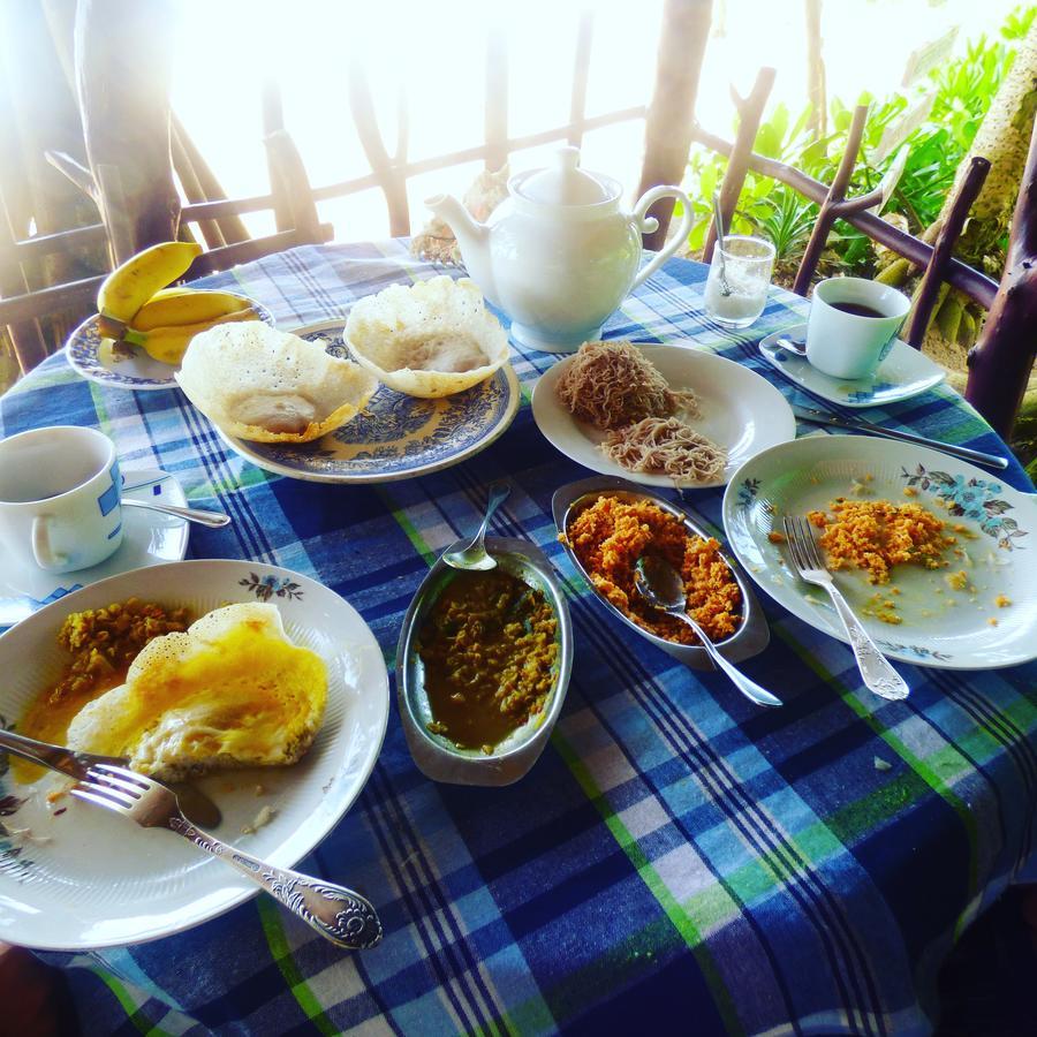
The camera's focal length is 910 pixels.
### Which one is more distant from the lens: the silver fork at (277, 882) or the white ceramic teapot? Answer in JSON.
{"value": "white ceramic teapot"}

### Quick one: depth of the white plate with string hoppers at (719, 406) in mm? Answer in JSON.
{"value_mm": 829}

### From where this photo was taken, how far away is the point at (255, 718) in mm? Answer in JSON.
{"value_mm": 526}

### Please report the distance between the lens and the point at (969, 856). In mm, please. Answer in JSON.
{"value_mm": 533}

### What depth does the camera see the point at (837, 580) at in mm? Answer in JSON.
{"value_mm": 647}

